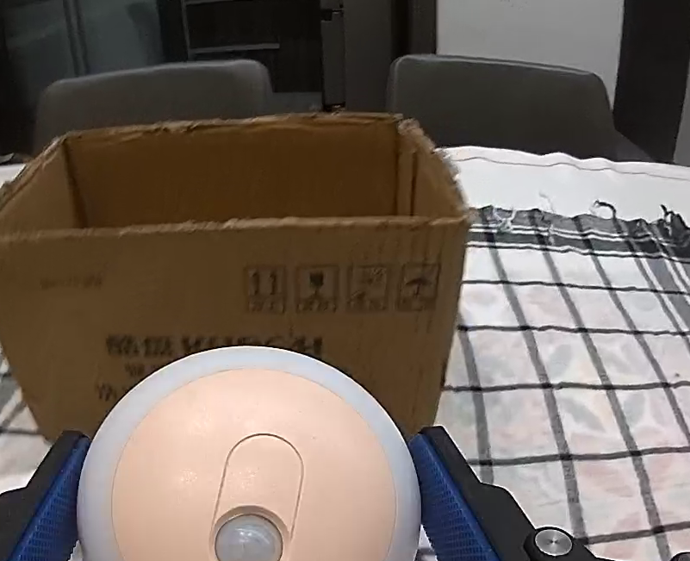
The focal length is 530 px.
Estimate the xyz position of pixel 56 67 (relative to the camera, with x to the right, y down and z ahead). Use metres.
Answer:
(-0.919, -0.720, 1.460)

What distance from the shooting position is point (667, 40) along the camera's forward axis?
252.5cm

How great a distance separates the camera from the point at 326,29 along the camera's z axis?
159.0 cm

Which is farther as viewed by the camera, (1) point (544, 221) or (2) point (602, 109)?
(2) point (602, 109)

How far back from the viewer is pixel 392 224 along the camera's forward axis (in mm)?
206

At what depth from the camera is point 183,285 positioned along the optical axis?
8.44 inches

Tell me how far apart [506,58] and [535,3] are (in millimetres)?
193

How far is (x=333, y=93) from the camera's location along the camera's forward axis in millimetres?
1725

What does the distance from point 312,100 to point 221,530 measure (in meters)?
3.30

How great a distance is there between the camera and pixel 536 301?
42.2 centimetres

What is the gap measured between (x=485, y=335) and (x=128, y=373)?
10.00 inches

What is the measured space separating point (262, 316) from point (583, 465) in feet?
0.71

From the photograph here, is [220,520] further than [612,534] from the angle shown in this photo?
No

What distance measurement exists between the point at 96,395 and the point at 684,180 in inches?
31.53

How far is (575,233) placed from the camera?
0.52 metres

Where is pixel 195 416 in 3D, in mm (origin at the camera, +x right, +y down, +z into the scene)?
(-27, 25, 91)

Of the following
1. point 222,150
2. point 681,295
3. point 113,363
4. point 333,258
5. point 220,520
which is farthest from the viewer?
point 681,295

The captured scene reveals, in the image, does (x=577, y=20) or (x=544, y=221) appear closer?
(x=544, y=221)

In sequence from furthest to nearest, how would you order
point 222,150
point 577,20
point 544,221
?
point 577,20 > point 544,221 > point 222,150

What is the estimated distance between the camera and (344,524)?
87 mm

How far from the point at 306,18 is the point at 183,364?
3400 millimetres

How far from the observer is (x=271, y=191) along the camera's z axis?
1.142 ft

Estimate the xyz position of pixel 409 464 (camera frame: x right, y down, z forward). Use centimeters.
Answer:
(1.4, 3.7, 10.3)
